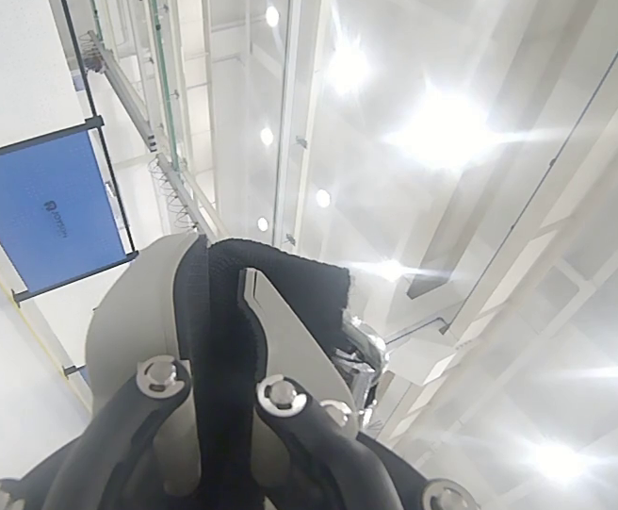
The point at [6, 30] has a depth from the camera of two hundred thirty-five centimetres.
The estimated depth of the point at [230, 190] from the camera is eight hundred forty-two centimetres.
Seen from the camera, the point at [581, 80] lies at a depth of three hundred eighty-four centimetres.
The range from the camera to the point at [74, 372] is four hundred forty-eight centimetres.
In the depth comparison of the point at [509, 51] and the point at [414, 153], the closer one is the point at [509, 51].
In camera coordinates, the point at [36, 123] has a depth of two hundred seventy-seven centimetres.
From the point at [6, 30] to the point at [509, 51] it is three hundred eighty-three centimetres.
